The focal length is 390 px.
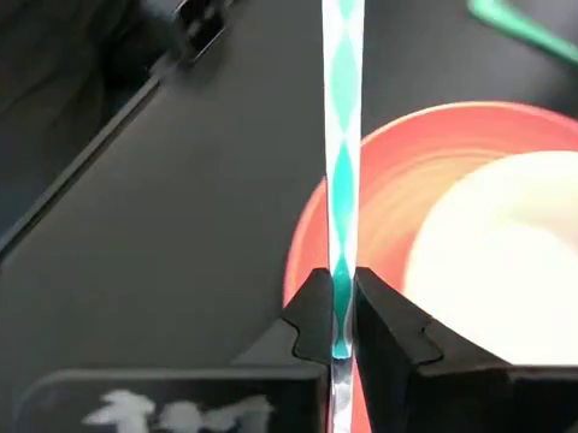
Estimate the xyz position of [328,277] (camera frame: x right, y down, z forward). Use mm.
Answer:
(10, 15, 96)

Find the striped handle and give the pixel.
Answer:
(340, 257)

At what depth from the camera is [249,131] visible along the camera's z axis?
272 mm

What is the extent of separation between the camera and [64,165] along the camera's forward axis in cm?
49.7

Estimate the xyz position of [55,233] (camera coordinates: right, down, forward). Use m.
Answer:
(-0.148, 0.011, 0.251)

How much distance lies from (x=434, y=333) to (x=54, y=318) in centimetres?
24.1

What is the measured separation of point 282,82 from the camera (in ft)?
0.928

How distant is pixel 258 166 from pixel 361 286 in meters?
0.186

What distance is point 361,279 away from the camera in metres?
0.095

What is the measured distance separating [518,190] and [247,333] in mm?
178

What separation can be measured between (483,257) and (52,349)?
10.43 inches

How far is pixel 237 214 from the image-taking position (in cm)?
25.6

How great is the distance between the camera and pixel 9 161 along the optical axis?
1.557 ft

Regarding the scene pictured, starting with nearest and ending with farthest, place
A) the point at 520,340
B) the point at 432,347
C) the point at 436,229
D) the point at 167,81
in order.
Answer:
the point at 432,347
the point at 436,229
the point at 520,340
the point at 167,81

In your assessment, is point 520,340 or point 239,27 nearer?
point 520,340

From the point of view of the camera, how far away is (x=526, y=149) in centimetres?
25.1

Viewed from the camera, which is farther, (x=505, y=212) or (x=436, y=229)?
(x=505, y=212)

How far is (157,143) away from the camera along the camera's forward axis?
0.885ft
